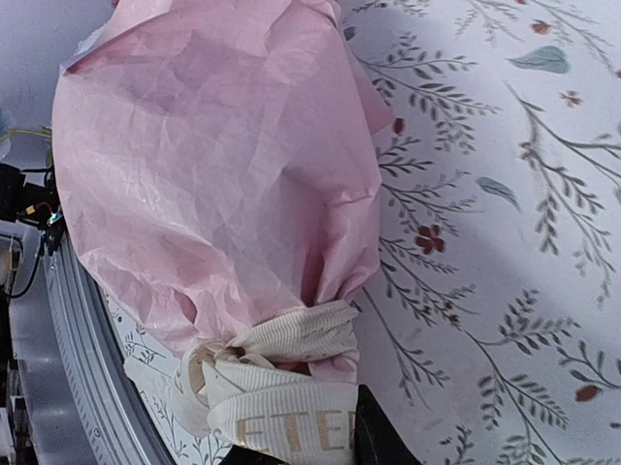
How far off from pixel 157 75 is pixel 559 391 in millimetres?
201

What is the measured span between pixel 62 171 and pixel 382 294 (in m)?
0.153

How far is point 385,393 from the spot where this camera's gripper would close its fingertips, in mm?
62

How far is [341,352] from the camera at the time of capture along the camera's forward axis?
8.5 cm

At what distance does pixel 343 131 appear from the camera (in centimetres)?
10.1

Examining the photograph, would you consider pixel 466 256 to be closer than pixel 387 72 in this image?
Yes

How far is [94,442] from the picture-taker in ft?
0.892

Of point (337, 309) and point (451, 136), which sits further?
point (451, 136)

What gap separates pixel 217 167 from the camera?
92 mm

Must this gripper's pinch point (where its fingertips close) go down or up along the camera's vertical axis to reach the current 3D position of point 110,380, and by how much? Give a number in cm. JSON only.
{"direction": "down", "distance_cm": 9.9}

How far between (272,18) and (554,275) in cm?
15.8

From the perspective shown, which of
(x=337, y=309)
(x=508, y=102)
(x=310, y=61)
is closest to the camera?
(x=337, y=309)

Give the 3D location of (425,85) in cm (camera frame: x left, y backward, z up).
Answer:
(-6.1, -15.9, 7.8)

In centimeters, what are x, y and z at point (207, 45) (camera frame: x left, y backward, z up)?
(4.0, -10.7, 7.0)

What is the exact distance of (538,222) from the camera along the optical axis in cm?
12.0

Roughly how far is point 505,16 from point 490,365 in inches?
7.26

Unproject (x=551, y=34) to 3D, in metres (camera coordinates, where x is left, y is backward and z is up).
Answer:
(-0.129, -0.124, 0.106)

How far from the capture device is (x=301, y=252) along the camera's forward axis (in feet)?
0.305

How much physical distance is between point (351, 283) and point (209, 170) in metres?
0.054

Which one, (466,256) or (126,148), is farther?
(466,256)

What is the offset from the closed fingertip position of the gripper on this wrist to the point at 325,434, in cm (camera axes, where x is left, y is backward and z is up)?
(-0.2, 2.9, 0.7)

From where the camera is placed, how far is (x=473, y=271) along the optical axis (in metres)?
0.131

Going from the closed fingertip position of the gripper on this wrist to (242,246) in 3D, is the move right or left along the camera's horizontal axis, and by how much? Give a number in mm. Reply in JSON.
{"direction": "left", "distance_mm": 20}

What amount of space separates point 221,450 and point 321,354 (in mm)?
163

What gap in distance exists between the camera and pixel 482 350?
122mm

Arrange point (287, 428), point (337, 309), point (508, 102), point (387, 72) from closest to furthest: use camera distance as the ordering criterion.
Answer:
point (287, 428)
point (337, 309)
point (508, 102)
point (387, 72)

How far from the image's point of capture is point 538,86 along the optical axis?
12.7cm
